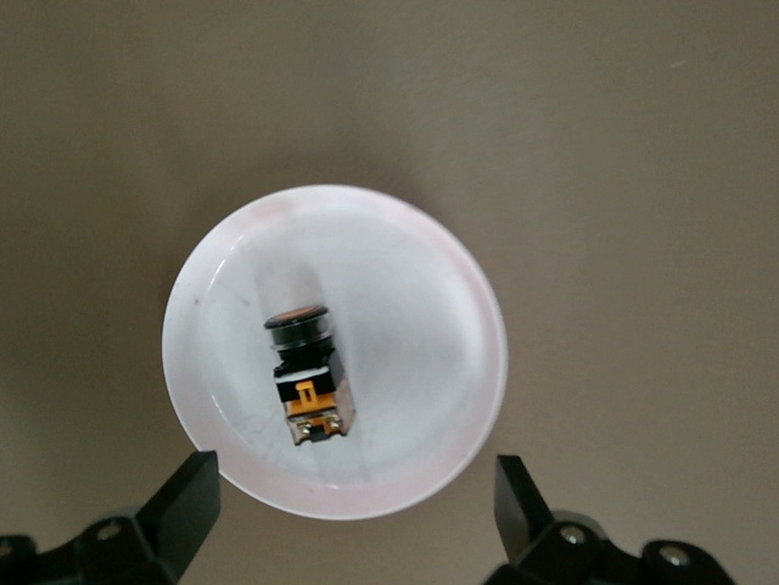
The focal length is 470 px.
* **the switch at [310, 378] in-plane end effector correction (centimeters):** left: 2.9, up: 1.1
